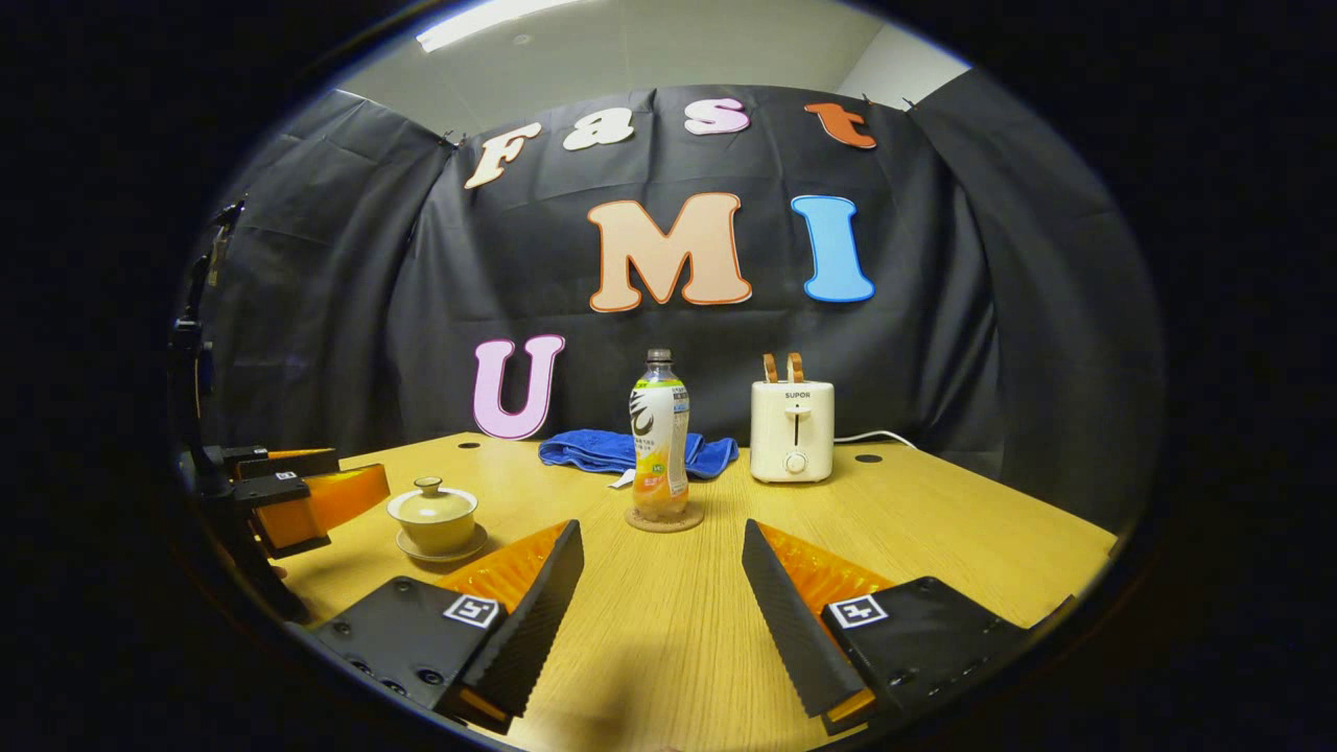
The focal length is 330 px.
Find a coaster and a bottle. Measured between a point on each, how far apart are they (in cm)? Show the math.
Coaster: pixel (678, 523), depth ~ 37.0 cm
Bottle: pixel (659, 436), depth ~ 37.5 cm
Difference across the image ~ 12.5 cm
Depth difference = 37.5 - 37.0 = 0.5 cm
Distance = sqrt(difference across the image**2 + depth difference**2) = sqrt(12.5**2 + 0.5**2) = 12.5 cm
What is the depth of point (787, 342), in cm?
76.7
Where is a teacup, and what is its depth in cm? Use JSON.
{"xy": [435, 518], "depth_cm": 22.3}
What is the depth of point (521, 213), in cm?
88.8
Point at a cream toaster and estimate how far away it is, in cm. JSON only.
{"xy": [793, 430], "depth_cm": 47.8}
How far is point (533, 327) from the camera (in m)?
0.89
